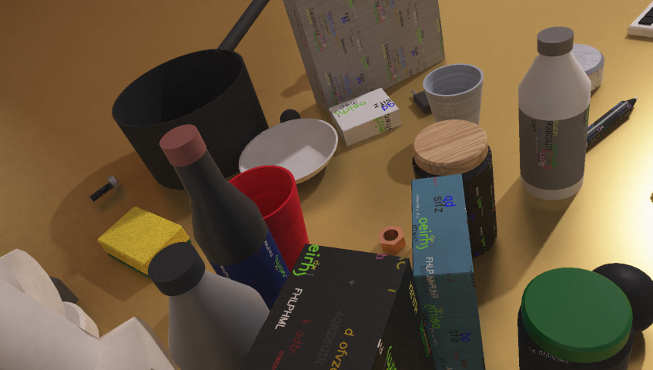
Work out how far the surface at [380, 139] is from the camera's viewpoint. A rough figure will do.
701 mm.

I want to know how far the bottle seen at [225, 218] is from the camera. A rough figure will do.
412 mm.

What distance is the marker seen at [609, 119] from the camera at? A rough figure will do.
589 mm.

